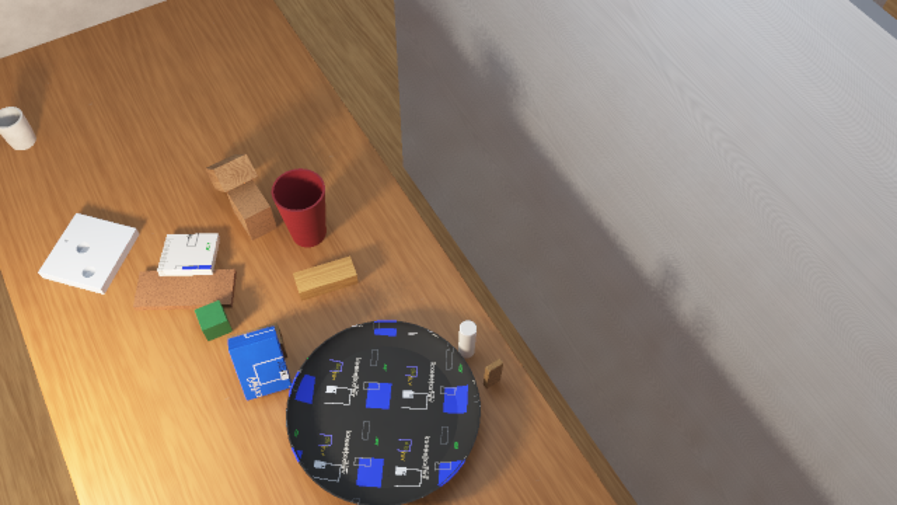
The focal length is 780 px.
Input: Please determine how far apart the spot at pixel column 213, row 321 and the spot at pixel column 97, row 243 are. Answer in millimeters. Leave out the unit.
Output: 244
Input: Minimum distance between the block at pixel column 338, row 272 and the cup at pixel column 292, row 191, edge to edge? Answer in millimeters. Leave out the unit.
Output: 47
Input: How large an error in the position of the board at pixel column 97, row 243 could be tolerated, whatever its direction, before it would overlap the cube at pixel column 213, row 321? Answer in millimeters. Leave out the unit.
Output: 153
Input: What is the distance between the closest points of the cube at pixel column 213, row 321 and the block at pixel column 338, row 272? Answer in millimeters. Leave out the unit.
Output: 105
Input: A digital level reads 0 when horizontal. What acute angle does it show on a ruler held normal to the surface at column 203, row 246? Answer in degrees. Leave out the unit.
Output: 79
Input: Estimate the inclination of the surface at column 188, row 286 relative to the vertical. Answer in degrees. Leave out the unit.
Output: 90
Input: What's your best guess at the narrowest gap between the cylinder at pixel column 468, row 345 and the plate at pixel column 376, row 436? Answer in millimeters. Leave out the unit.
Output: 7
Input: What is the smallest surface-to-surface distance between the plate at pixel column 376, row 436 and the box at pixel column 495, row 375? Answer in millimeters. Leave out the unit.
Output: 13
